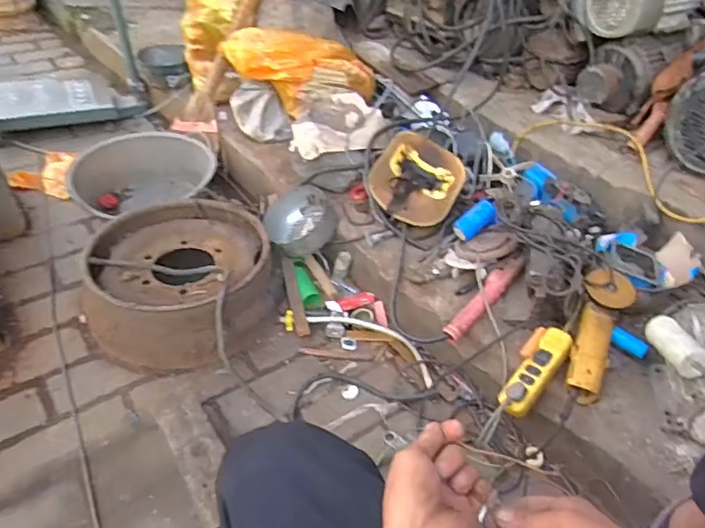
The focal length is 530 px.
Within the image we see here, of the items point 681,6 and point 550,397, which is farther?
point 681,6

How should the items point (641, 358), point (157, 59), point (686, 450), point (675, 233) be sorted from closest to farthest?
point (686, 450), point (641, 358), point (675, 233), point (157, 59)

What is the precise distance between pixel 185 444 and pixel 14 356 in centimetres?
55.0

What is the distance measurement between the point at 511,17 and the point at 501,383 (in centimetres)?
111.1

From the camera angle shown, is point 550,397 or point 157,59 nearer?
point 550,397

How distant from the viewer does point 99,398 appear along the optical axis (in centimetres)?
116.4

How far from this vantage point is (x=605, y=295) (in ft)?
3.363

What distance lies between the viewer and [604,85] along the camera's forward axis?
1.382 m

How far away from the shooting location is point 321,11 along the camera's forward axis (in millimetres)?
1744

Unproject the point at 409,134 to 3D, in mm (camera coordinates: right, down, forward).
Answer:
(150, -328, 1362)

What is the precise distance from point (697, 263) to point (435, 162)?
0.667m

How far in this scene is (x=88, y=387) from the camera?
46.66 inches

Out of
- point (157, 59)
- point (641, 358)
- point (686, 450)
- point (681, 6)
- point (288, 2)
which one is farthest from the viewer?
point (157, 59)

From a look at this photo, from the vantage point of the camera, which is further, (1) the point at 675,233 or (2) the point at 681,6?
(2) the point at 681,6

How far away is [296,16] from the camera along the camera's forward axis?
172.5 centimetres

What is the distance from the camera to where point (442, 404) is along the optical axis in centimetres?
113.0

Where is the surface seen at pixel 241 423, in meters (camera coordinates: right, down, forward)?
(-0.225, 0.333, 1.114)

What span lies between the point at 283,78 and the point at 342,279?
2.070 ft

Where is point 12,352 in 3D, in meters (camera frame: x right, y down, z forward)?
(-0.756, 0.204, 1.293)

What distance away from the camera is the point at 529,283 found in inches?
40.35

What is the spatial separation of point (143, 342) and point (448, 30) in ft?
4.434

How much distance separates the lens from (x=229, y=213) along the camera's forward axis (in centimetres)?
141.2

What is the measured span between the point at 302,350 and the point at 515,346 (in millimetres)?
499
